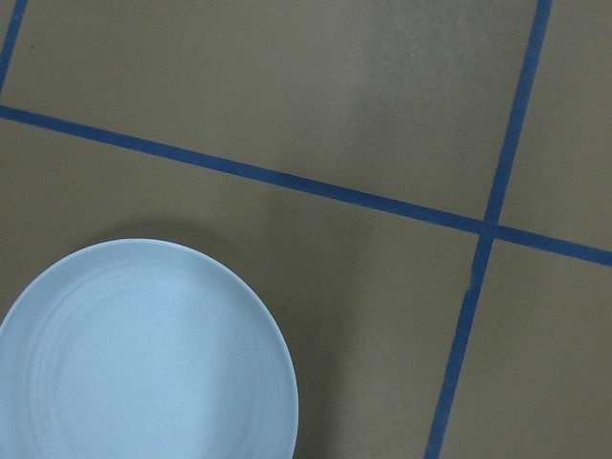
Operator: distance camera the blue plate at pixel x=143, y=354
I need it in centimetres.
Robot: 33 centimetres or so.
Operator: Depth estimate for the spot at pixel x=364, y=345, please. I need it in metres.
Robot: Its depth is about 0.32 metres.
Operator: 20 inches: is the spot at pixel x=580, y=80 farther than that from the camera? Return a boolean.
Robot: False
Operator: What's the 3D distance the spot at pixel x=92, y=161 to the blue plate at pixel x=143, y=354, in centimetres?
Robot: Estimated: 15 centimetres.
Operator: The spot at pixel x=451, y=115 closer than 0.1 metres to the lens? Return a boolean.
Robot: False
